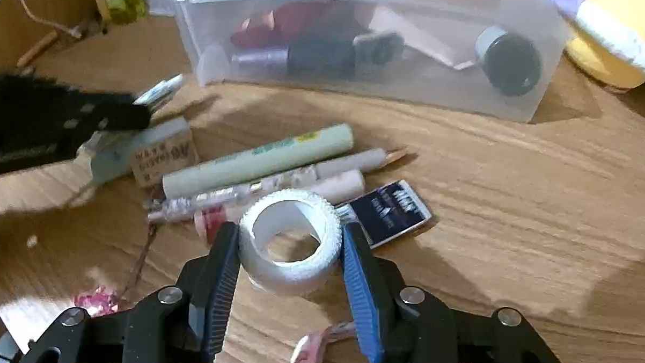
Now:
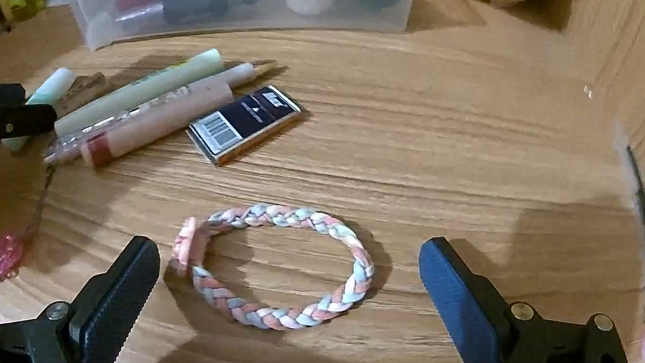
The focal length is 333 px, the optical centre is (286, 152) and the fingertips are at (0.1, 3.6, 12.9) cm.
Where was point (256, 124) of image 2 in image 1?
[387, 229]
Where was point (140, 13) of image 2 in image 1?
[260, 56]
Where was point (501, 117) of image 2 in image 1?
[604, 237]
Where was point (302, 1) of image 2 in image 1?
[434, 73]
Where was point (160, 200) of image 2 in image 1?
[278, 293]
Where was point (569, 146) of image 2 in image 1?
out of view
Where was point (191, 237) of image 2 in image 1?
[316, 352]
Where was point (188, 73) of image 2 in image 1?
[316, 150]
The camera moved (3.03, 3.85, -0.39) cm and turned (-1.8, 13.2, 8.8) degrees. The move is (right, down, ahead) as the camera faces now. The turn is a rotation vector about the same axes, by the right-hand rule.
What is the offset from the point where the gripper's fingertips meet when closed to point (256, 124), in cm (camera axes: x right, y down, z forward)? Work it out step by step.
In image 1: (387, 229)
Lens distortion: small
Corrected for the turn = (387, 229) rotated by (1.8, -13.2, -8.8) degrees = (316, 205)
Disparity in y = 205 - 124 = 81 px
Pixels from centre = 205 - 152 = 53 px
Depth = (focal length * move down - pixels from centre * move ahead) / disparity = (333 * 3.85 - 53 * (-0.39)) / 81 = (1282.05 - (-20.67)) / 81 = 1302.72 / 81 = 16.1 cm
Right of the camera = (x - centre x) * depth / focal length = (256 - 286) * 16.1 / 333 = -1.5 cm
Down from the camera = (y - centre y) * depth / focal length = (124 - 152) * 16.1 / 333 = -1.4 cm
Offset = (right, down, depth) - fingertips = (-1.5, -1.4, 16.1) - (0.1, 3.6, 12.9) = (-1.6, -5.0, 3.2) cm
Would closing now pinch that exact spot? no
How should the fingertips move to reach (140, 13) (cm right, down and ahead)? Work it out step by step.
In image 1: (260, 56)
Lens distortion: too large to triangulate
Depth by eye ~ 21.3 cm
Right of the camera ~ -10.8 cm
Down from the camera ~ -10.3 cm
Offset = (right, down, depth) - fingertips = (-10.8, -10.3, 21.3) - (0.1, 3.6, 12.9) = (-10.9, -13.9, 8.4) cm
Would closing now pinch that exact spot? no
